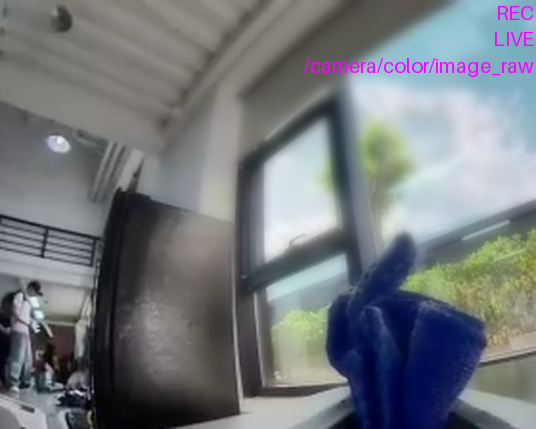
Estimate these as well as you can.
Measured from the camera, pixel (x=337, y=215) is 129.5 centimetres away.
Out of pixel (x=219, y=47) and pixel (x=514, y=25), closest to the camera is pixel (x=514, y=25).
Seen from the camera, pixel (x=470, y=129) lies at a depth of 99.3 centimetres.
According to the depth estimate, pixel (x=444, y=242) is 95.4 centimetres from the camera.
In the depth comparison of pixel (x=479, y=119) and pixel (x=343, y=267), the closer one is pixel (x=479, y=119).
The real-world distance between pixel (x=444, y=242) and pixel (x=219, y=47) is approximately 244.9 centimetres.
